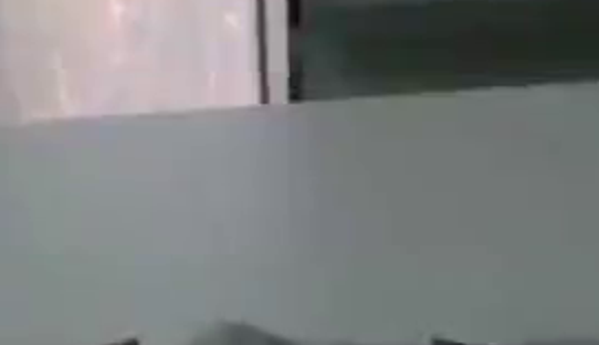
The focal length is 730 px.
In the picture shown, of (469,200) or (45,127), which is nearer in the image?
(469,200)

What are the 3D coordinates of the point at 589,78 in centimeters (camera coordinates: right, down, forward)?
(54.5, -17.8, 142.7)

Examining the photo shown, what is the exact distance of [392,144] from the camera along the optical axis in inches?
15.18

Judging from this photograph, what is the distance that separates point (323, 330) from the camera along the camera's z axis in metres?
0.258

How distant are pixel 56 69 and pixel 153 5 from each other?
266 millimetres

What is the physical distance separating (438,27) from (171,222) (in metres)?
1.108

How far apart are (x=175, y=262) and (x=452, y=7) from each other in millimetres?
1136

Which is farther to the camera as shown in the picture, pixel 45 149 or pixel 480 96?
pixel 480 96

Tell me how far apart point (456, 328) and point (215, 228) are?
0.112 meters

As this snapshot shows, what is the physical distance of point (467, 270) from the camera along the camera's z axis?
29.0 centimetres

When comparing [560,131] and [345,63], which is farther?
[345,63]

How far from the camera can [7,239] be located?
311mm

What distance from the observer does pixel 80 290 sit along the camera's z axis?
0.279 metres

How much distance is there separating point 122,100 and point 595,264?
1429 millimetres

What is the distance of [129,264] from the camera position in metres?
0.295

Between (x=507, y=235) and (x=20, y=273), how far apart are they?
7.94 inches

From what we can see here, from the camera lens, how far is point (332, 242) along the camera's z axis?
0.307 metres

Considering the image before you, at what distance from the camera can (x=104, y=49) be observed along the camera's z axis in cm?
156.6

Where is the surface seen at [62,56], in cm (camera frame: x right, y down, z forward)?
(-52.2, -25.5, 156.9)

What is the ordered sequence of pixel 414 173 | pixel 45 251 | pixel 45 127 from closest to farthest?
pixel 45 251 → pixel 414 173 → pixel 45 127

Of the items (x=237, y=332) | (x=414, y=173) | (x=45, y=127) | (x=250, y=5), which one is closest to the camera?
(x=237, y=332)

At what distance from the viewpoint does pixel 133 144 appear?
1.279 feet

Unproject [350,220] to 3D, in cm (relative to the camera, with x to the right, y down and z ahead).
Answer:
(2.1, 2.1, 32.3)
